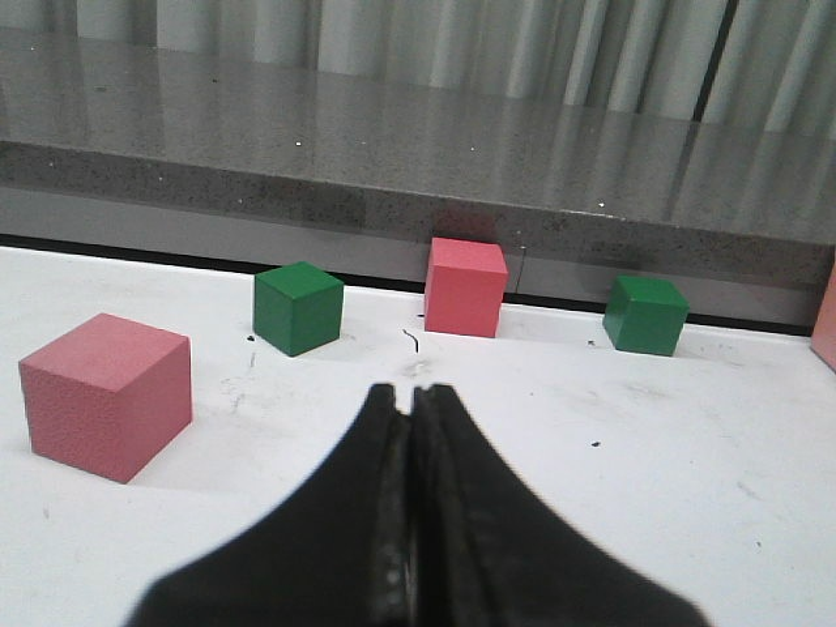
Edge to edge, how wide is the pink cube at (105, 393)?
9.4 centimetres
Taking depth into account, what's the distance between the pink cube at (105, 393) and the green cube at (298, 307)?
15.7 centimetres
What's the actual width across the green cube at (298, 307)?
6.5 centimetres
